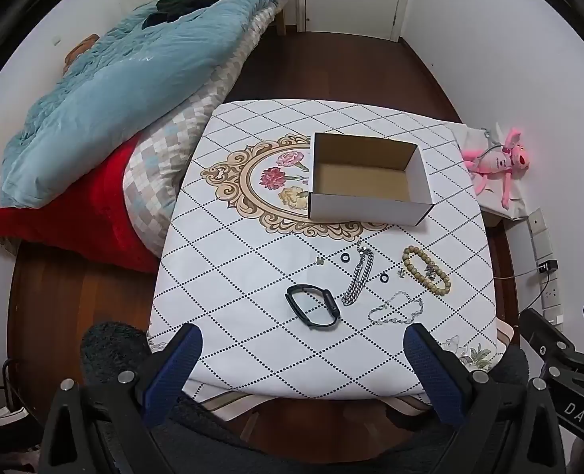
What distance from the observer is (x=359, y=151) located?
0.375 metres

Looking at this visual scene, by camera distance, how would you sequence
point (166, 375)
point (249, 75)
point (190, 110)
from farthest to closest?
point (249, 75) > point (190, 110) > point (166, 375)

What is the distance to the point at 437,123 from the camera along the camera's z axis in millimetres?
462

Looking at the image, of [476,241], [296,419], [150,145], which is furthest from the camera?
[296,419]

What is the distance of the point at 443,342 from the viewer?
28.2 centimetres

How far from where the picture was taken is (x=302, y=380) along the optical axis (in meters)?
0.277

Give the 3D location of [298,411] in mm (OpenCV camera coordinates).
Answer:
(16, 522, 600)

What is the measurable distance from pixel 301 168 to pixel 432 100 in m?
1.376

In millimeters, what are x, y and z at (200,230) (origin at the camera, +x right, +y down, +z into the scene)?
(-145, -12, 368)

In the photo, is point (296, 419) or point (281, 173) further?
point (296, 419)

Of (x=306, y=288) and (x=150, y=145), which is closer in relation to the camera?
(x=306, y=288)

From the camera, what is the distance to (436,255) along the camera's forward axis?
336mm

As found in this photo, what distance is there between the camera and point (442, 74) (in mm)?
1062

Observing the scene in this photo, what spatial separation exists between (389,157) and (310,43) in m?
1.815

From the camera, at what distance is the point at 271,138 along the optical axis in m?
0.441

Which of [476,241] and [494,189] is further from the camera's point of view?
[494,189]

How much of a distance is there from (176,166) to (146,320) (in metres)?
0.595

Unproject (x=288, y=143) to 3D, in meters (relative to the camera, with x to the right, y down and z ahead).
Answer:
(-0.008, -0.174, 0.433)

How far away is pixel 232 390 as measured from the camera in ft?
0.916

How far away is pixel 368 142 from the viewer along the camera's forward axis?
1.163 ft

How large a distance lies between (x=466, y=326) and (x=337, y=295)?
0.215 m

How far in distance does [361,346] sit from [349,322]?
0.121ft

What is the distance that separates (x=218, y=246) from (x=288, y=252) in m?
0.106
